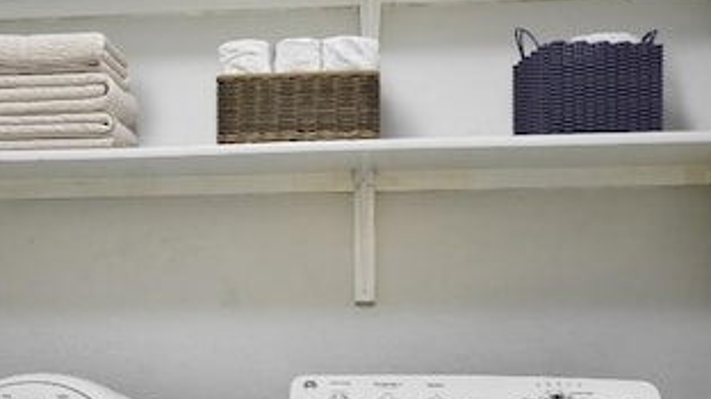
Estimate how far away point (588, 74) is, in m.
1.439
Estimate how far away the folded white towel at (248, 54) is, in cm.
150.1
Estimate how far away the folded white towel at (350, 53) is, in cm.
148.9
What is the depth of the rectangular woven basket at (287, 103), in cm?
147.9
